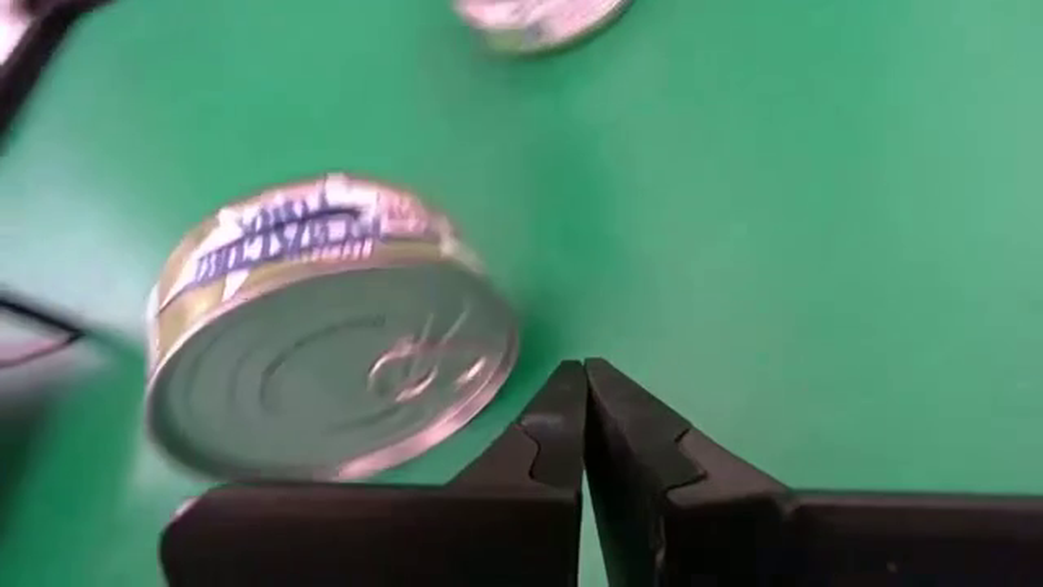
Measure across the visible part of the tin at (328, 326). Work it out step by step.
Actual size ≈ 7.9 cm
Opposite edges: (149, 326), (515, 326)
Apparent size = 515 - 149 = 366 px
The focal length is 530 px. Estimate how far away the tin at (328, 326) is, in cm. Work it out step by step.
Distance from the camera = focal length × actual size / apparent size = 530 × 7.9 / 366 = 11.4 cm
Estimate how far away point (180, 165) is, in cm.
29.4
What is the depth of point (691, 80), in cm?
19.3
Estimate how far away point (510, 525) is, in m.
0.035
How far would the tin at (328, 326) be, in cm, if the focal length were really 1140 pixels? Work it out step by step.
Distance from the camera = focal length × actual size / apparent size = 1140 × 7.9 / 366 = 24.6 cm
